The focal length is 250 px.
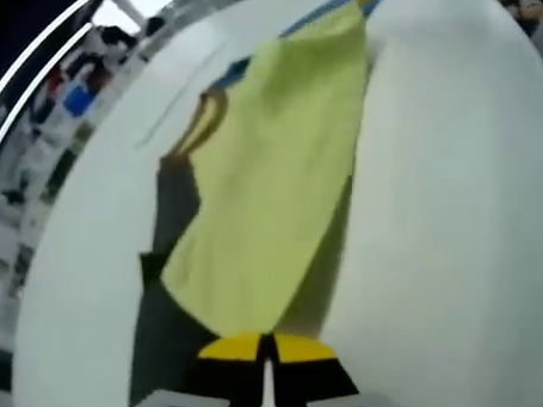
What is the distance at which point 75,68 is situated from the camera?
3.118 metres

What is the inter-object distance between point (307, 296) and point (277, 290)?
0.063 feet

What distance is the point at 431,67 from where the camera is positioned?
0.614 feet

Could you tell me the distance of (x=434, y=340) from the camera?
9.7 centimetres

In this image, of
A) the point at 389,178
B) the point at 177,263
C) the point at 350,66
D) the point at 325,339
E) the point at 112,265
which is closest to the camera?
the point at 325,339

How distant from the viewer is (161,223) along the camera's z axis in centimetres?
24.7

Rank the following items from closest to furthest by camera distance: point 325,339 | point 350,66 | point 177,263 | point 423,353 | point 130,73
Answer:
point 423,353 < point 325,339 < point 177,263 < point 350,66 < point 130,73

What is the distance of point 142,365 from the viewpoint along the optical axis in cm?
17.2

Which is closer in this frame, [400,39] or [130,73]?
[400,39]

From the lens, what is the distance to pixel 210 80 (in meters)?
0.390

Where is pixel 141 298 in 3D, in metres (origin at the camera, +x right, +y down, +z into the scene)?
(-0.127, 0.091, 0.211)

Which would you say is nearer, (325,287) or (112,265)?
(325,287)

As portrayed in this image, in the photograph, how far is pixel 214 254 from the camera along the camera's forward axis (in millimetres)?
177

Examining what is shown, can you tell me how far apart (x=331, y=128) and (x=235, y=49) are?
13.54 inches

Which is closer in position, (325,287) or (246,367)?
(246,367)

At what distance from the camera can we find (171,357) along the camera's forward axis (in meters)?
0.164

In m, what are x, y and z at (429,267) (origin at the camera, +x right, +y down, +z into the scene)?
(0.088, 0.034, 0.118)

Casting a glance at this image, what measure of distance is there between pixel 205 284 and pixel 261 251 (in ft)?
0.154

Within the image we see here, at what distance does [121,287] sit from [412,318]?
0.926 feet

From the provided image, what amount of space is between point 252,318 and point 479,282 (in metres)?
0.132

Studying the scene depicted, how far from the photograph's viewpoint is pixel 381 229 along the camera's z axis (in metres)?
0.144

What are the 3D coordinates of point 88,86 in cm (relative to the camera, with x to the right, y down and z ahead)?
(-164.0, -111.8, 169.3)

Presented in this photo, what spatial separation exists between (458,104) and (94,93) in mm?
2558
